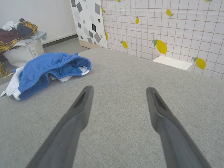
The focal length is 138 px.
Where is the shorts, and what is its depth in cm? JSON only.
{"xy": [48, 71], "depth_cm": 32.6}
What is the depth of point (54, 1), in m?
1.72
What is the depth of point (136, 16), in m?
0.95
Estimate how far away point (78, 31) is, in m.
1.60
